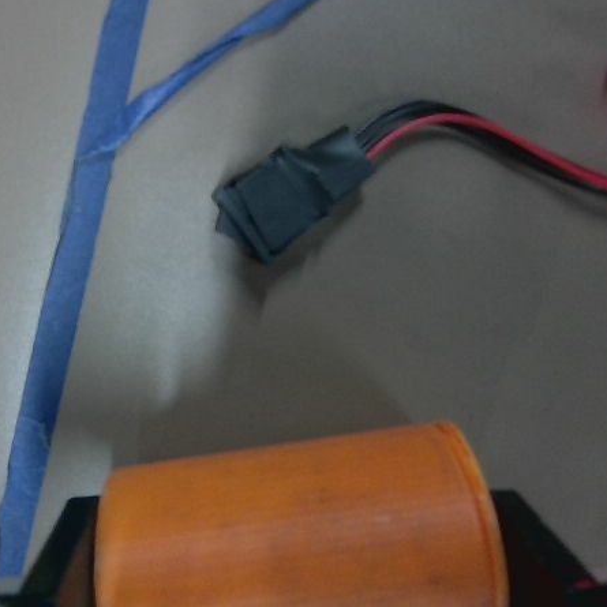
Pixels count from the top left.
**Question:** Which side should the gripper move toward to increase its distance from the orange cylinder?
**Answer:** Left

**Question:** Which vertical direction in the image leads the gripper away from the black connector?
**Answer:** Down

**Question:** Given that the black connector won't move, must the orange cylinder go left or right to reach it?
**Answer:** Left

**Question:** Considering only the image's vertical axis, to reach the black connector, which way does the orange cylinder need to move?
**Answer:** Up

